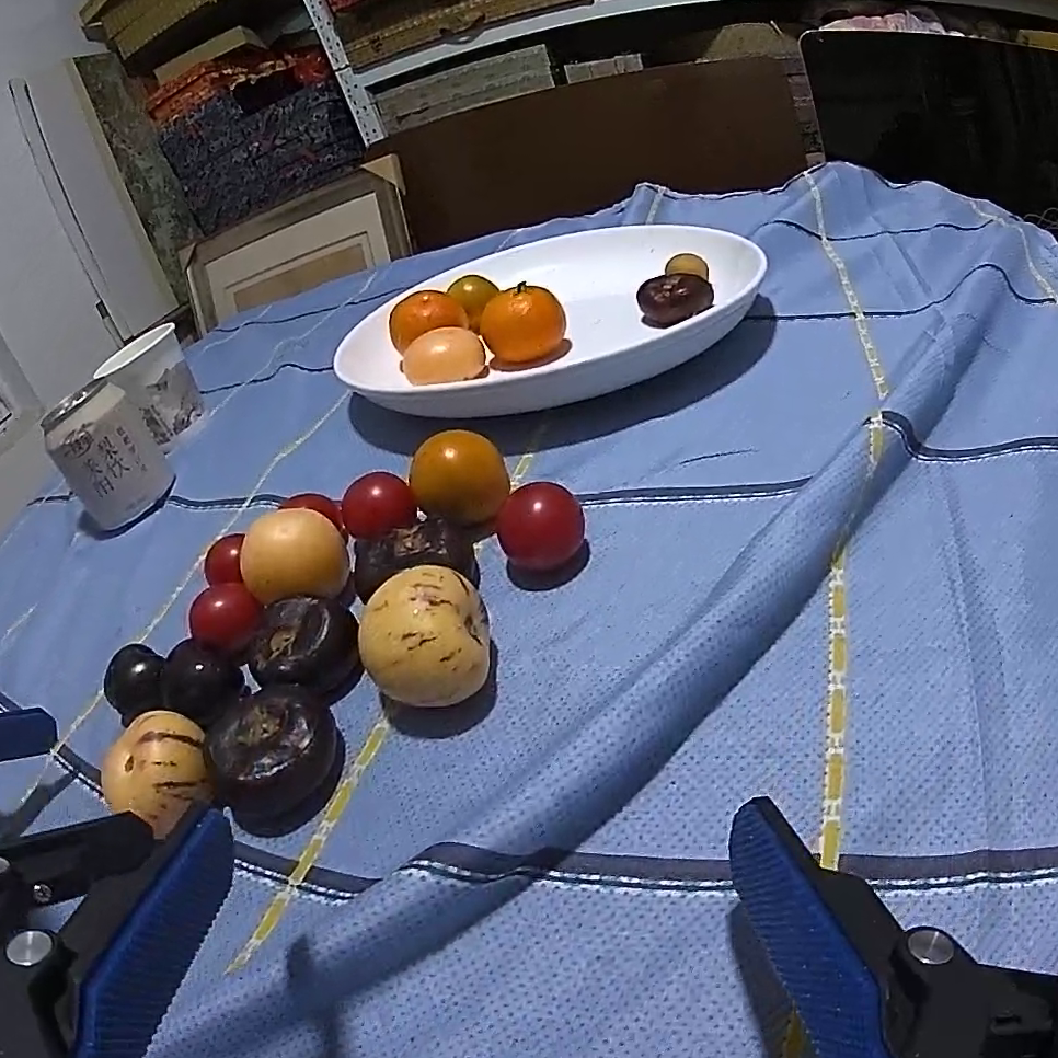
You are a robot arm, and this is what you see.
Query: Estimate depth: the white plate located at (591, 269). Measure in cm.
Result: 42.4cm
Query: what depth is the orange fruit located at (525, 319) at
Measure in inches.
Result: 12.8in
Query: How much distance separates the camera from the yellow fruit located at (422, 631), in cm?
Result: 18.2cm
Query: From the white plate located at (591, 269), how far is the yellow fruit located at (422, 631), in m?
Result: 0.360m
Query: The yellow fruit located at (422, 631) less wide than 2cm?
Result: Nope
